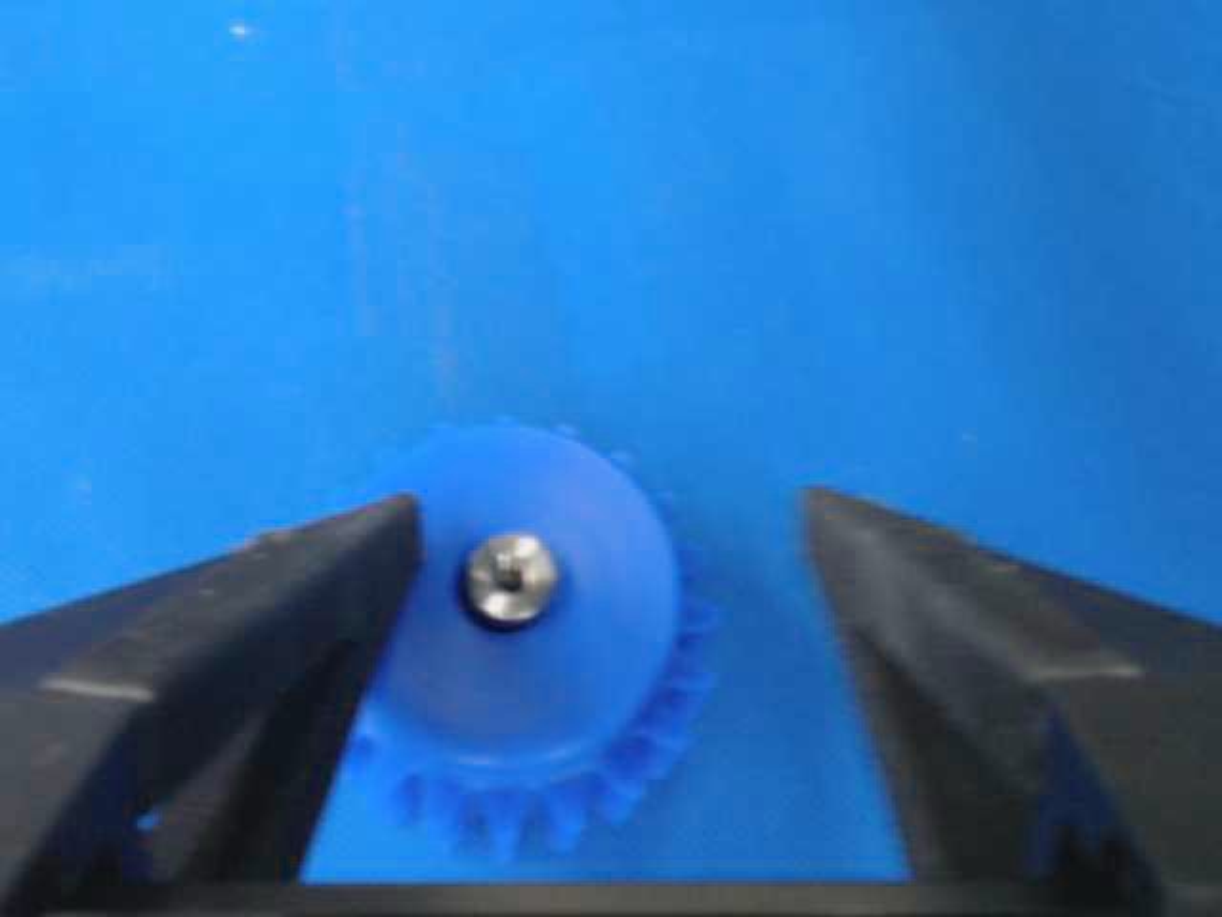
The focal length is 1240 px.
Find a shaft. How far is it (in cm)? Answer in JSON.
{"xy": [510, 579], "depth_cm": 15.9}
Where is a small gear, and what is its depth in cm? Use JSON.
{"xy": [552, 667], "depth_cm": 15.8}
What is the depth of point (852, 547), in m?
0.139
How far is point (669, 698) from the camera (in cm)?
16.9
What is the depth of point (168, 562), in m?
0.201
